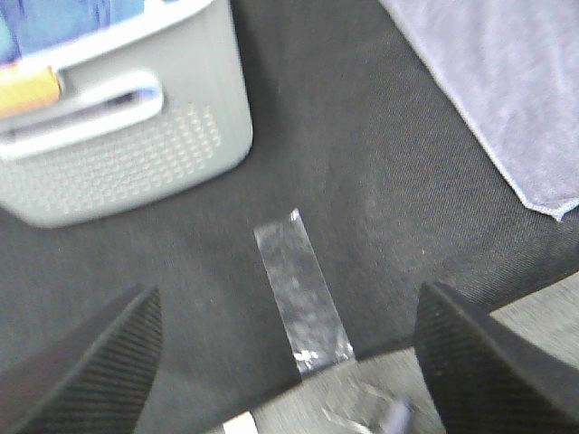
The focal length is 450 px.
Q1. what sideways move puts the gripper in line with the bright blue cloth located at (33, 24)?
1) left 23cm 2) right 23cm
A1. 1)

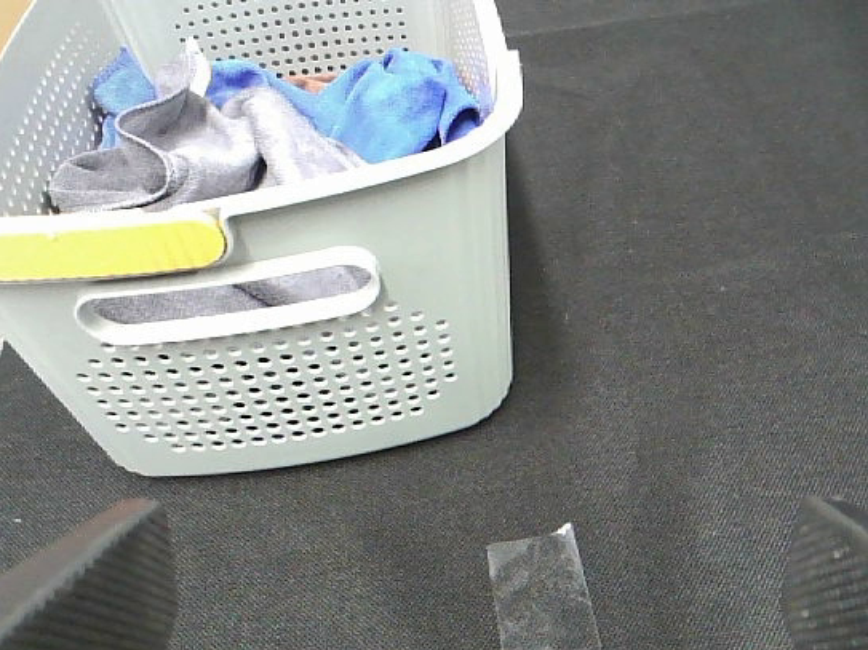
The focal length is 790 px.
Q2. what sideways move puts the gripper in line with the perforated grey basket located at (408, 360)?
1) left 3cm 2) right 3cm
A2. 1)

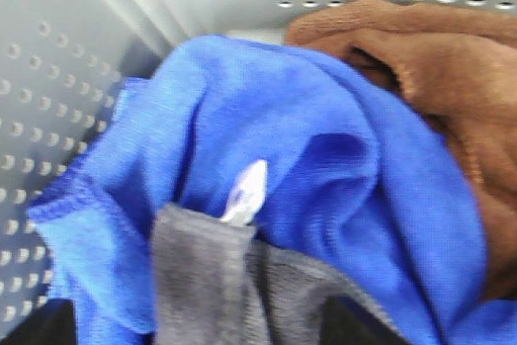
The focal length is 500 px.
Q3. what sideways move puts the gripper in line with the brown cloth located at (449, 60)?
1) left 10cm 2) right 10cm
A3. 2)

